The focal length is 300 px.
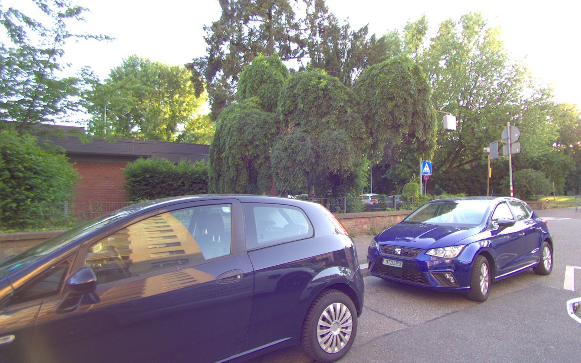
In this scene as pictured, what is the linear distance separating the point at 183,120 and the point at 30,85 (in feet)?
154

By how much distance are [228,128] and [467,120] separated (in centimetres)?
2601

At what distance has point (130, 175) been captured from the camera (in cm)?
1297

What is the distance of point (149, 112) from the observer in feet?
138

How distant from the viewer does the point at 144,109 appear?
132 ft

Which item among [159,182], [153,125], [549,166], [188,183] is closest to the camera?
[159,182]

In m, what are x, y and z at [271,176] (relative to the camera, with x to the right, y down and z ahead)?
(-0.69, -0.23, 9.57)

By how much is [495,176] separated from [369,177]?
15.3 metres

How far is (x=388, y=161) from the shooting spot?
134ft

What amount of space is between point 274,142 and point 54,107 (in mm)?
6120

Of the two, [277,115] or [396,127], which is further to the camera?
[277,115]

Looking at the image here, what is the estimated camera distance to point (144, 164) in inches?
522

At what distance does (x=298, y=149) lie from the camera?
8.95 metres

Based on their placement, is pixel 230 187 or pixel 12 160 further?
pixel 230 187

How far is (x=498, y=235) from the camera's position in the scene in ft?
14.9

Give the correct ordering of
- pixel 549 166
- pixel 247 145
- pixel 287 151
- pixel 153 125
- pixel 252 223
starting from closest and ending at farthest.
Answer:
1. pixel 252 223
2. pixel 287 151
3. pixel 247 145
4. pixel 549 166
5. pixel 153 125

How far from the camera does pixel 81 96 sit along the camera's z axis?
27.6 feet

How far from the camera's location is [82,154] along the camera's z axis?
47.7ft

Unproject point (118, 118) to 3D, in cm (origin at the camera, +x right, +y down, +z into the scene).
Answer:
(-2930, -1057, 5002)

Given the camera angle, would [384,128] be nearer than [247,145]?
Yes

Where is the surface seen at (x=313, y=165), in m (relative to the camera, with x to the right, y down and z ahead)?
(0.67, -0.55, 9.34)

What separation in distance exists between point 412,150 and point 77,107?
35.7 feet

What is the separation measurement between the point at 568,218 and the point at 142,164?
21297 mm
